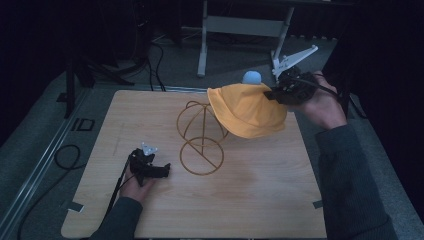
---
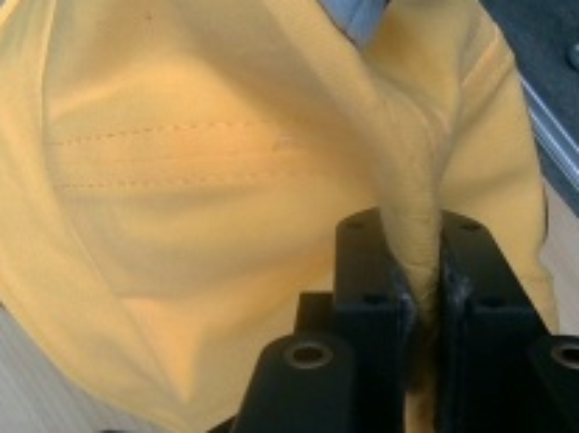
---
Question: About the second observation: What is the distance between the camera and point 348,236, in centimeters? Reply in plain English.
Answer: The depth is 10.1 centimeters.

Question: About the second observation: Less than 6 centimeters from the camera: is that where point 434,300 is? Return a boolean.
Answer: false

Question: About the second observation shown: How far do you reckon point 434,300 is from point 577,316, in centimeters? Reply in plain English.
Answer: 43.2 centimeters or so.

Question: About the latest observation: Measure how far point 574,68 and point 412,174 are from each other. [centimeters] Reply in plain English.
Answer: Approximately 148.2 centimeters.

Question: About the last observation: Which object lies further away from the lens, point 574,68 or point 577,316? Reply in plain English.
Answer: The more distant is point 574,68.

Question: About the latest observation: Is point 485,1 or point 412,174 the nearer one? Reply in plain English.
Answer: Point 412,174 is nearer.

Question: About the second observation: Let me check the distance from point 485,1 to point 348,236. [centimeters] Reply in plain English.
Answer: 148.1 centimeters

